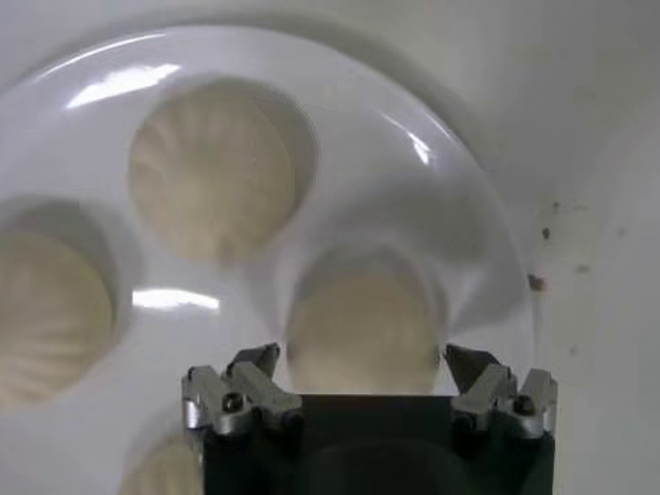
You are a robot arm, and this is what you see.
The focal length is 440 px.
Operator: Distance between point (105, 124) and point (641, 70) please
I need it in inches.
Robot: Straight line: 11.6 inches.
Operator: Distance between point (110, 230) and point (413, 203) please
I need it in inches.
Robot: Straight line: 6.2 inches.
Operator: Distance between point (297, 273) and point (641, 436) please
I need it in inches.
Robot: Straight line: 9.0 inches.
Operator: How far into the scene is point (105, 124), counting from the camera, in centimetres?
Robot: Around 21.9 centimetres.
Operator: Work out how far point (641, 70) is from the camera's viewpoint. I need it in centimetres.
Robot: Its depth is about 24.7 centimetres.
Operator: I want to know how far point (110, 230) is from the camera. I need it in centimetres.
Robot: About 22.8 centimetres from the camera.
